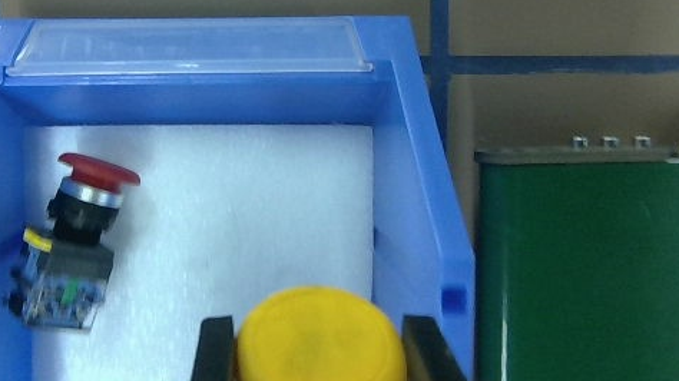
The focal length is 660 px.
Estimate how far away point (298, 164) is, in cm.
33.2
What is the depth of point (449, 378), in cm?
12.6
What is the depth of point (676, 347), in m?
0.301
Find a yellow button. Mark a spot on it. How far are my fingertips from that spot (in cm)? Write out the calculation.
Where the fingertips would meet: pixel (315, 357), depth ≈ 16.0 cm
Yellow button: pixel (323, 371), depth ≈ 13.5 cm
Forward = object depth - fingertip depth = 13.5 - 16.0 = -2.5 cm
Right of the fingertips ≈ 0.0 cm
Down from the fingertips ≈ -0.7 cm
Straight-line distance = sqrt(forward^2 + right^2 + down^2) = sqrt((-2.5)^2 + 0.0^2 + (-0.7)^2) = 2.6 cm
